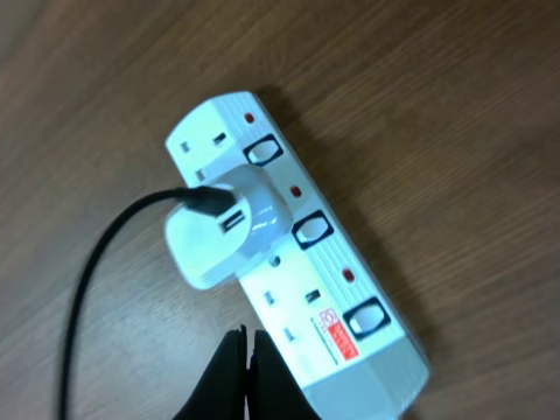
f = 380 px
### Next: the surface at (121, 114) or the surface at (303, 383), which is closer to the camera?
surface at (303, 383)

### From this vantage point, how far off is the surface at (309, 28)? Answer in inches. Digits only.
9.4

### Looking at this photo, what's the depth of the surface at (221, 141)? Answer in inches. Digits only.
9.1

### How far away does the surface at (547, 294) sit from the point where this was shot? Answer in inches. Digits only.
7.6

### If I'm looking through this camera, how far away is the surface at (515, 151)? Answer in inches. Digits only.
7.8

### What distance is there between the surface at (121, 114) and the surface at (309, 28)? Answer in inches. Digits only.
6.3

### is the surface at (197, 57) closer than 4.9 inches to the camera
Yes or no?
No.

